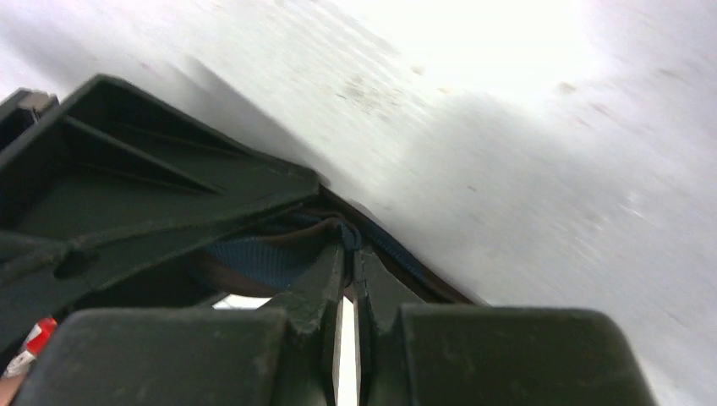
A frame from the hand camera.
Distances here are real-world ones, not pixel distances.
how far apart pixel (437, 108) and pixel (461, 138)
0.011 metres
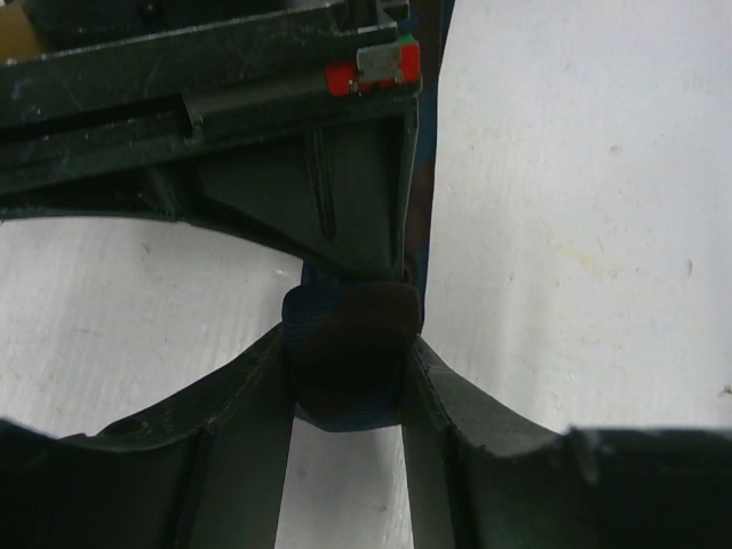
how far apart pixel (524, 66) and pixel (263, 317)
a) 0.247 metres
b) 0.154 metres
b
